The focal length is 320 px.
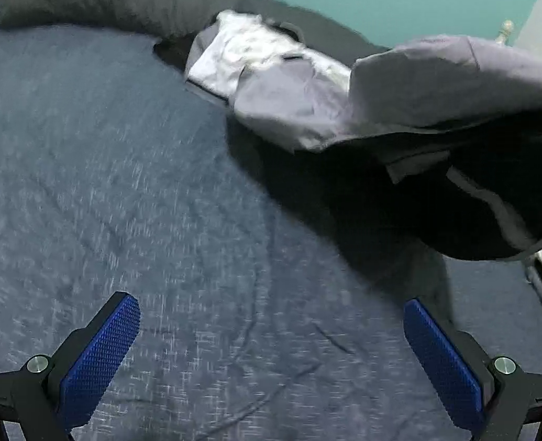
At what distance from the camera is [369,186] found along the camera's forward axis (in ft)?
1.866

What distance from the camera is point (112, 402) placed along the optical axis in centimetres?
21.2

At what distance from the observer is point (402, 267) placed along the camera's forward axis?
46.3 cm

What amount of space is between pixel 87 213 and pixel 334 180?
40.1 cm

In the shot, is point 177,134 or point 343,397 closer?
point 343,397

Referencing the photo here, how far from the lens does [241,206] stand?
0.427 m

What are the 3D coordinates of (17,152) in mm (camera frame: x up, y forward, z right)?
(84, 322, -338)

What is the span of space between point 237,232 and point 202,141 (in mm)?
184

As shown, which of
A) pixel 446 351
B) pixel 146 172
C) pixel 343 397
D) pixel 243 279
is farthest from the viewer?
pixel 146 172

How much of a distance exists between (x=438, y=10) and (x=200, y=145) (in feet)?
3.787

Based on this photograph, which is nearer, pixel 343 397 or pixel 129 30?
pixel 343 397

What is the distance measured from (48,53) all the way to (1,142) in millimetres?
339

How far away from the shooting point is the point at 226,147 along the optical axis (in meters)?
0.508

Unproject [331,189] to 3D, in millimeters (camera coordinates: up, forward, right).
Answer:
(51, 533, 101)

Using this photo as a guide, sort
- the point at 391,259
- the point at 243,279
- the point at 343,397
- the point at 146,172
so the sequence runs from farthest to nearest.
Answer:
the point at 391,259 → the point at 146,172 → the point at 243,279 → the point at 343,397

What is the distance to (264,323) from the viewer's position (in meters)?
0.323

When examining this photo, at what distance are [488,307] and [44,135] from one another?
0.779m

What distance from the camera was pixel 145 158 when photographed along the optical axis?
0.418 meters

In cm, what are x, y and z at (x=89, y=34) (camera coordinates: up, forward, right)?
(46.0, 61.7, -46.0)

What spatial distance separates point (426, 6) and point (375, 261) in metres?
1.119

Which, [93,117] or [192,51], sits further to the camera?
[192,51]

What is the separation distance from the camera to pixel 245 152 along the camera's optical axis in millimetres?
519

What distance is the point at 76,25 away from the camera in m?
0.622
